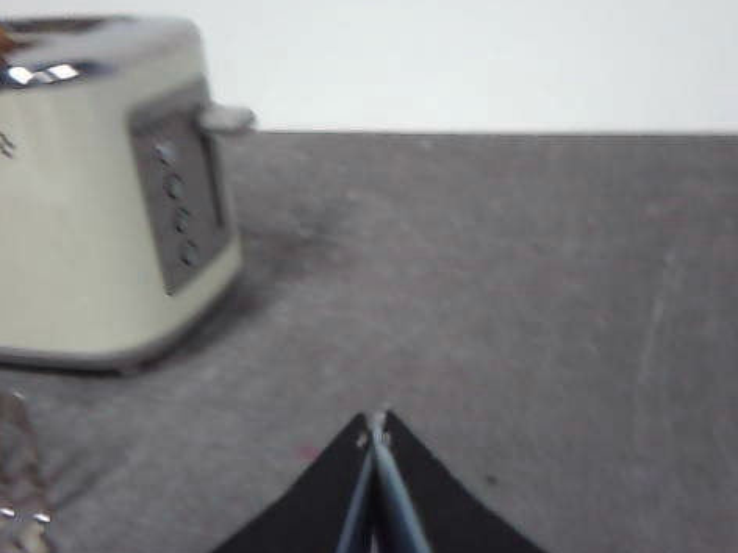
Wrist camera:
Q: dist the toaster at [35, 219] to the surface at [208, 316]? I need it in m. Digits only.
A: 0.139
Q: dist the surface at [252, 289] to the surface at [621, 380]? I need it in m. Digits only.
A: 0.254
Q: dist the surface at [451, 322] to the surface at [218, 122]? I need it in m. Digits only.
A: 0.184
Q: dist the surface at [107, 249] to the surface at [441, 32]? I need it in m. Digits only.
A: 0.496
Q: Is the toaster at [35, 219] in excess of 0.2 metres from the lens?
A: yes
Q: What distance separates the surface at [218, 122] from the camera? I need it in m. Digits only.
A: 0.402
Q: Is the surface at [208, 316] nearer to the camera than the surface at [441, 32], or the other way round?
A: surface at [208, 316]
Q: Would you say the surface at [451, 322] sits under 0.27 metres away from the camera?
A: no
